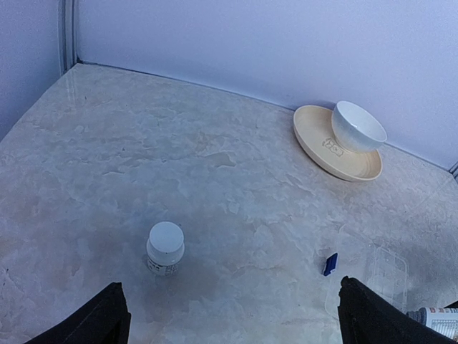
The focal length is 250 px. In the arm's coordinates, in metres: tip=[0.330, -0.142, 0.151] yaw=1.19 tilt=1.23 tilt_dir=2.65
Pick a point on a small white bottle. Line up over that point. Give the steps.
Small white bottle: pixel (166, 240)
Going straight down, the gripper lands at: (184, 333)
Gap right in the image ≈ -0.027 m
Gap up in the image ≈ 0.066 m
Image right, in the arm's axes = (cos(yaw), sin(yaw)) = (cos(1.19), sin(1.19)) = (0.372, 0.928)
Image up, in the arm's axes = (-sin(yaw), cos(yaw)) = (-0.928, 0.372)
Move = gap right × image right + gap up × image up = -0.027 × (0.372, 0.928) + 0.066 × (-0.928, 0.372) = (-0.071, -0.001) m
New position = tip + move = (0.330, -0.142) + (-0.071, -0.001) = (0.259, -0.143) m
Length of the move = √((-0.071)² + (-0.001)²) = 0.071 m
Lined up to begin with (within 0.02 m)? 0.071 ≥ 0.02, so no
